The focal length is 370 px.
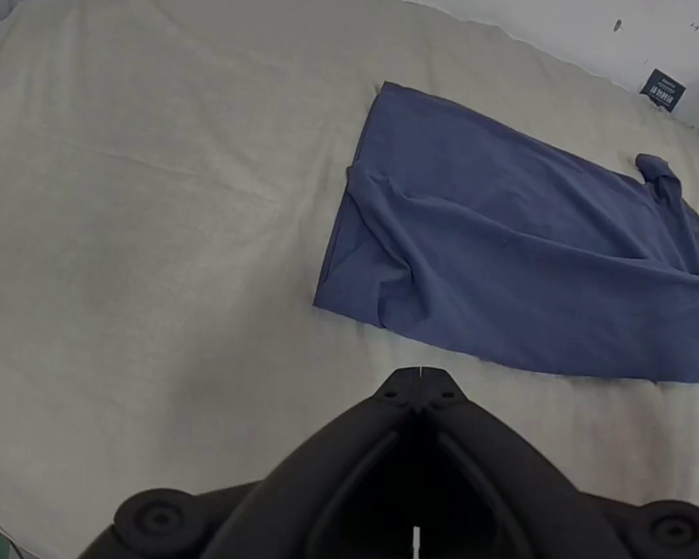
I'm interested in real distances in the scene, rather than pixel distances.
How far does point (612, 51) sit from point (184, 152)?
4.120 ft

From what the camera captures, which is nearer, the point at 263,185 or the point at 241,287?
the point at 241,287

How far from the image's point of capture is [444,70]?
52.6 centimetres

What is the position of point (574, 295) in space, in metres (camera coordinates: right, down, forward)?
(0.208, 0.022, 0.308)

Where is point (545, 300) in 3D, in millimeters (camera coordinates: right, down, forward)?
(172, 23, 302)

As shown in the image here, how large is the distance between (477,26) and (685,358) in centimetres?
88.7

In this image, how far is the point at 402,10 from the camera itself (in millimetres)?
691

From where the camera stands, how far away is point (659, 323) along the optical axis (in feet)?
0.992

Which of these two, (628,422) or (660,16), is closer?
(628,422)

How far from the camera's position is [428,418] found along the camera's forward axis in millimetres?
85

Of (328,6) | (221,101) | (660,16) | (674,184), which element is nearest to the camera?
(221,101)

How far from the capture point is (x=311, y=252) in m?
0.291

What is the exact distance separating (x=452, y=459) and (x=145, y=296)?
9.40 inches

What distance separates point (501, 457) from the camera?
6.5 centimetres

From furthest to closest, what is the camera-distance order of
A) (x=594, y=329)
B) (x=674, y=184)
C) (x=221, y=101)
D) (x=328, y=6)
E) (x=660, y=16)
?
1. (x=660, y=16)
2. (x=328, y=6)
3. (x=674, y=184)
4. (x=221, y=101)
5. (x=594, y=329)

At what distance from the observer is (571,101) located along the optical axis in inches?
23.60

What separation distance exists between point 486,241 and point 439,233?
0.047 metres

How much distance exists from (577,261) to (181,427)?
0.360 metres

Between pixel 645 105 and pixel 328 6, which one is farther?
pixel 645 105

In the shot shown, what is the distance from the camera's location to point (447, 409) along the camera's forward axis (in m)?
0.083

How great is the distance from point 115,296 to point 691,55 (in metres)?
1.582

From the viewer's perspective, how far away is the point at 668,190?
0.427 metres

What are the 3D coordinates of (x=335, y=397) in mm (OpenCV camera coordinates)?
(-11, 76, 237)
